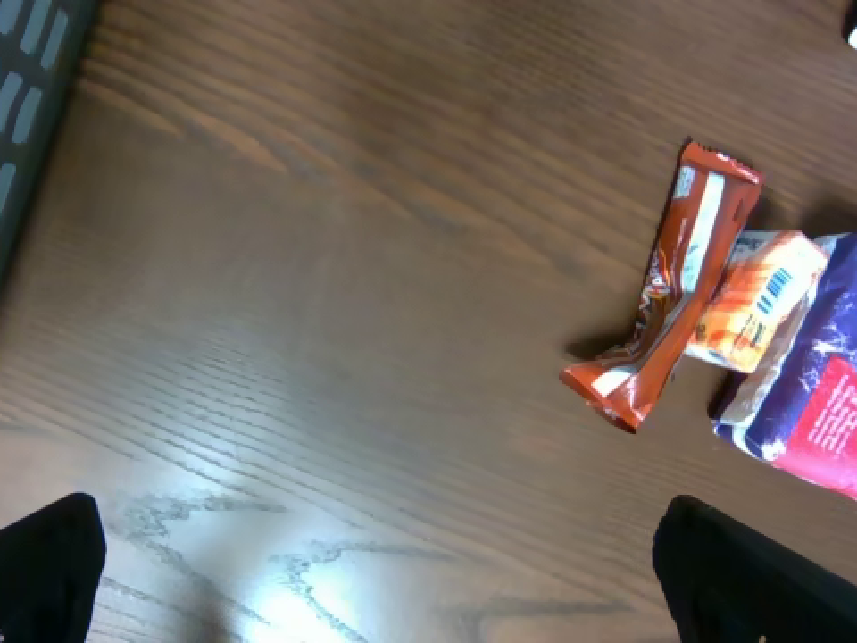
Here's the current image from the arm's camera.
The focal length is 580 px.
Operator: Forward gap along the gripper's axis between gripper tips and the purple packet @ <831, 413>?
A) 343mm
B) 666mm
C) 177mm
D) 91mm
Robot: C
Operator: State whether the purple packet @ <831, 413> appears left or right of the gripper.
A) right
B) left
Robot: A
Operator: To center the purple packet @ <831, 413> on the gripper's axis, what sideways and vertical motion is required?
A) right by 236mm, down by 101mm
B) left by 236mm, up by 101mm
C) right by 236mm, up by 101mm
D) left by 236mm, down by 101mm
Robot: A
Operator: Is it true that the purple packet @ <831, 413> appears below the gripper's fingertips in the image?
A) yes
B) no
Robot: B
